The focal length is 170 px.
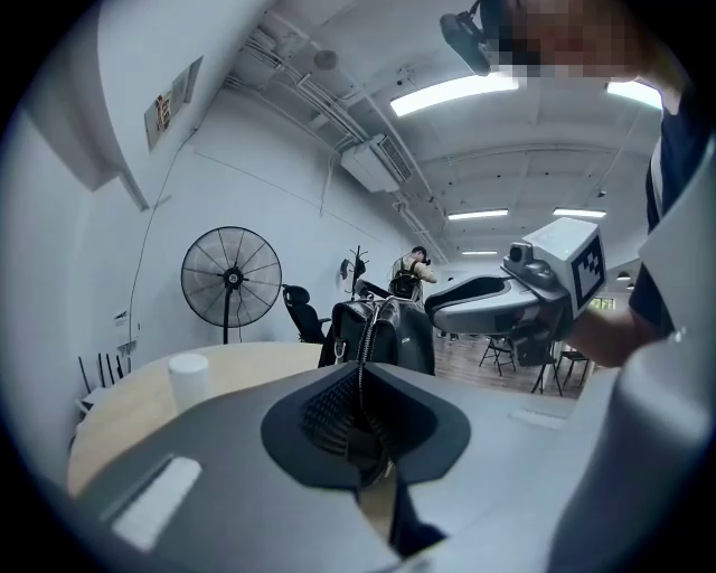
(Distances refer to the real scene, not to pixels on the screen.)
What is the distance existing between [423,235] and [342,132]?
311.2 cm

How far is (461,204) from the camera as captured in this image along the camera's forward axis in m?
3.701

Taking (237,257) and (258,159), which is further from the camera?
(258,159)

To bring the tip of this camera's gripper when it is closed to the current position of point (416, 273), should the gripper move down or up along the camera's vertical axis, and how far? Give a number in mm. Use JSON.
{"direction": "up", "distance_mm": 144}

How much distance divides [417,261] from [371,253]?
131.0cm

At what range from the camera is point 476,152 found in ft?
6.393

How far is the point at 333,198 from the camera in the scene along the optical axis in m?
2.332

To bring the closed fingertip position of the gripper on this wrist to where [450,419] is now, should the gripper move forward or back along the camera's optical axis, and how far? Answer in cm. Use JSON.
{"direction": "back", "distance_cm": 5.9}

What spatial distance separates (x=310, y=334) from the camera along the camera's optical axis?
142.7cm

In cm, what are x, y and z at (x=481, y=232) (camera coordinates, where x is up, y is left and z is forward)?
(160.2, -396.2, 466.5)

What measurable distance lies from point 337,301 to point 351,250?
85.5 centimetres

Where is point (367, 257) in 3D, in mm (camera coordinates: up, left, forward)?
(423, -146, 2991)

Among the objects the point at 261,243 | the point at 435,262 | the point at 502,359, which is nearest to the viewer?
the point at 261,243

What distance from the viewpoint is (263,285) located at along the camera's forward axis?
4.233 feet

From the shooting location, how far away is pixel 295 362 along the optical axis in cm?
61.2

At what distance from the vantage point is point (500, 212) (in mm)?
2491

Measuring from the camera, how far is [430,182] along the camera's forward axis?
3.255m

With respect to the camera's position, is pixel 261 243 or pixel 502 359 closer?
pixel 261 243

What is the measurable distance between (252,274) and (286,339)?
0.984 meters

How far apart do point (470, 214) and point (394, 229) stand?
1654 mm

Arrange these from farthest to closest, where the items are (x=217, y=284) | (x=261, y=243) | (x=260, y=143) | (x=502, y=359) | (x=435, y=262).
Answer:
(x=435, y=262) → (x=502, y=359) → (x=260, y=143) → (x=261, y=243) → (x=217, y=284)

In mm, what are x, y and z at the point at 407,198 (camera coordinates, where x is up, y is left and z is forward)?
(1664, -969, 3117)

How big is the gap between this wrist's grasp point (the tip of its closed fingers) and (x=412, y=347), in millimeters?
219

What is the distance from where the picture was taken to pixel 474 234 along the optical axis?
4.732 metres

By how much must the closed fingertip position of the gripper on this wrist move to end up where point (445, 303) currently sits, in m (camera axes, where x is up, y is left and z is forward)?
(0.031, -0.078, 0.046)

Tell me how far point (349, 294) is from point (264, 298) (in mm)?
1508

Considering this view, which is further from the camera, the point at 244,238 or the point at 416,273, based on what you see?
the point at 416,273
